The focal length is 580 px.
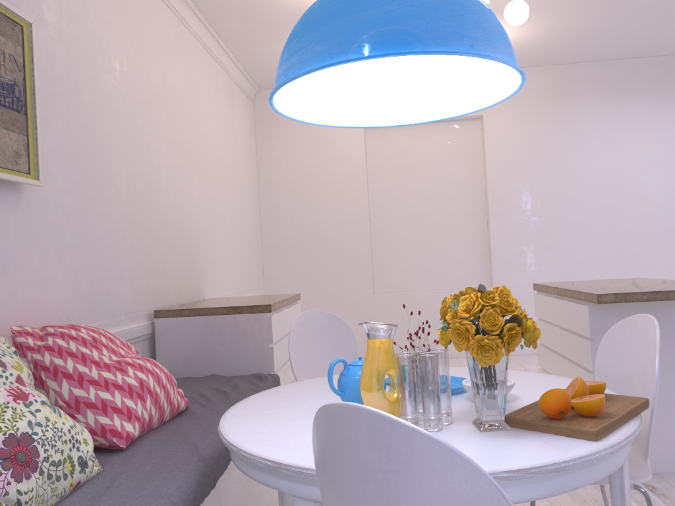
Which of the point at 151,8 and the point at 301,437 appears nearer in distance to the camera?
the point at 301,437

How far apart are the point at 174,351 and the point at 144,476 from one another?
1.60 meters

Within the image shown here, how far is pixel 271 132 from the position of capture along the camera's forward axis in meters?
6.21

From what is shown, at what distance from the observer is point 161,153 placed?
3561 millimetres

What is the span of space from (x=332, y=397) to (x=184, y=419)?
0.74 meters

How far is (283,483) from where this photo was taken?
1.27m

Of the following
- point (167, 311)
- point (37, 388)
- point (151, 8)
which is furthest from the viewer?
point (151, 8)

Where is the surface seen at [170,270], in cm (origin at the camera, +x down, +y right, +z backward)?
(11, -103, -360)

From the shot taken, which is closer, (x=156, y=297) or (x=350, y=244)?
(x=156, y=297)

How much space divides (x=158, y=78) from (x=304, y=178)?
2706 millimetres

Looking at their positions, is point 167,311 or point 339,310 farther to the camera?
point 339,310

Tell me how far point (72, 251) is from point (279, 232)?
12.3ft

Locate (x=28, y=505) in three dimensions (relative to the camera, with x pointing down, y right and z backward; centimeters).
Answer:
(57, -70, -132)

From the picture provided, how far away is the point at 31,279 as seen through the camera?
2.21m

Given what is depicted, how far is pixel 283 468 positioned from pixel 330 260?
492 cm

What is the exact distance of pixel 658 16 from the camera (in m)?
4.84

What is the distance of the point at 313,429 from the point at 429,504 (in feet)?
0.95

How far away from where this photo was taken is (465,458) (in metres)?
0.74

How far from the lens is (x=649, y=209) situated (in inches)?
231

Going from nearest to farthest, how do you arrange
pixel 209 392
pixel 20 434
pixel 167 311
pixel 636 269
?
pixel 20 434
pixel 209 392
pixel 167 311
pixel 636 269

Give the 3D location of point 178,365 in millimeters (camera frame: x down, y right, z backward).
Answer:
(617, -869, -3190)

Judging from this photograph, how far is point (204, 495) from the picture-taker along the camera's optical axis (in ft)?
5.36

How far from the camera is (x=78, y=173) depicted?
258 cm
